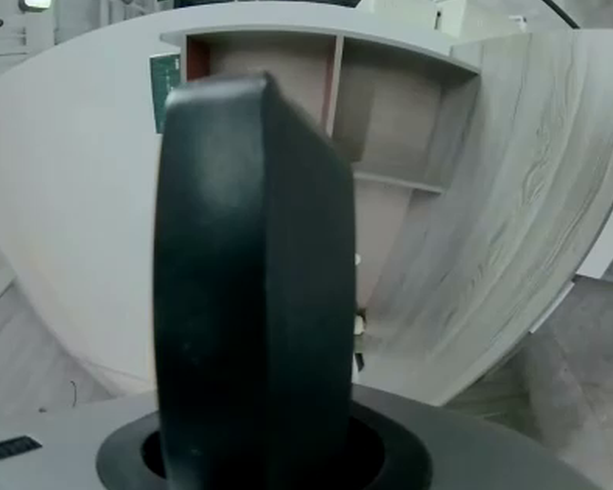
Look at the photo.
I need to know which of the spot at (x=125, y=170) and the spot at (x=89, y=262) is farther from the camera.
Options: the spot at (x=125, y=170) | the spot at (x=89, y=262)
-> the spot at (x=89, y=262)
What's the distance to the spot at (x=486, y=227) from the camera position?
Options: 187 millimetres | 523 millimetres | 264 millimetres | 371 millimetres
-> 371 millimetres
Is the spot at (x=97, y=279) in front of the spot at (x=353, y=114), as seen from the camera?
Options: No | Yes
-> No
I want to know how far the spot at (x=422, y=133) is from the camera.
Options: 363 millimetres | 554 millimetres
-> 554 millimetres
